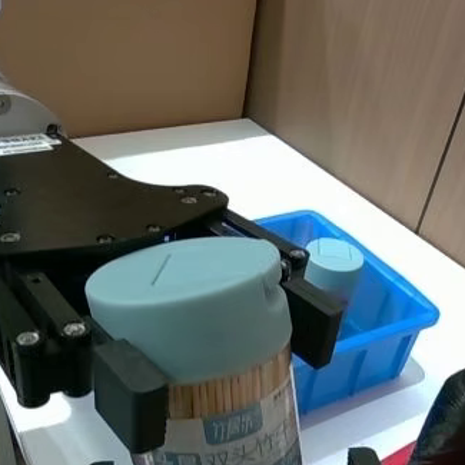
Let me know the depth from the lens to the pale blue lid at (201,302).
12.0 centimetres
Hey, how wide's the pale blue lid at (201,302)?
4.1 centimetres
